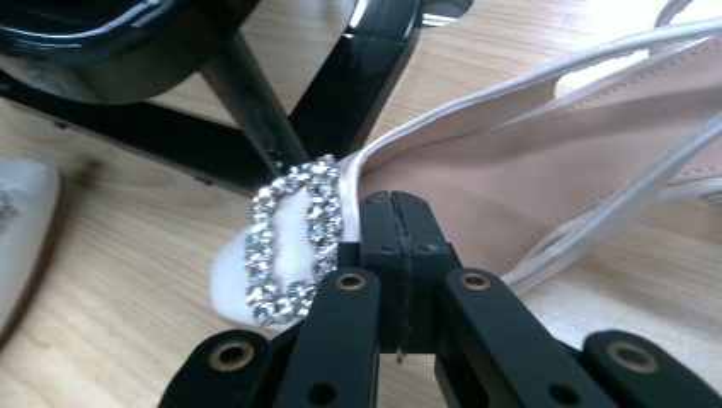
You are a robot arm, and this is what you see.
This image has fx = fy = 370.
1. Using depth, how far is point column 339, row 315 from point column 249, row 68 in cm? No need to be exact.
8 cm.
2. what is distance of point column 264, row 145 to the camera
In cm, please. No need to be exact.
13 cm.
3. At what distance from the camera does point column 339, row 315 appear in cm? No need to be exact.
6 cm.
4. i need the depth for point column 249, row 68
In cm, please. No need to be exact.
11 cm.
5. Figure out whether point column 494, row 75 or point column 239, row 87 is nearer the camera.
Point column 239, row 87.
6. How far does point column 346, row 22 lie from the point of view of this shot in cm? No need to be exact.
23 cm.
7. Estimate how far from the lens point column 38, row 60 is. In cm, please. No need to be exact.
9 cm.
